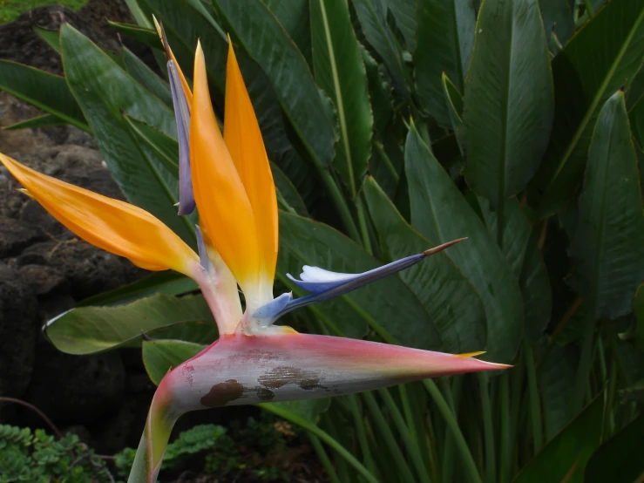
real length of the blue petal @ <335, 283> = 8.7 centimeters
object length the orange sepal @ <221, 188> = 10.4 centimeters
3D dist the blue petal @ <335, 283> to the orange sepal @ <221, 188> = 5.9 centimeters
